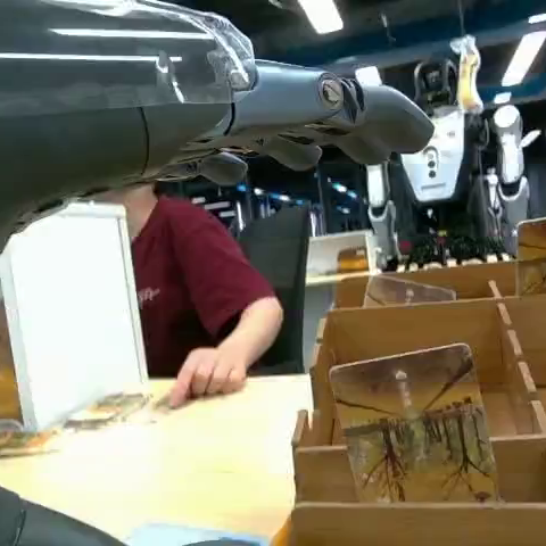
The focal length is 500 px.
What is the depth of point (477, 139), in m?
1.974
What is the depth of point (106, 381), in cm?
63.5
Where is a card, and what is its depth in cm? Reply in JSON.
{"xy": [413, 424], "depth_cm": 18.3}
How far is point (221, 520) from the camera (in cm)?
32.5
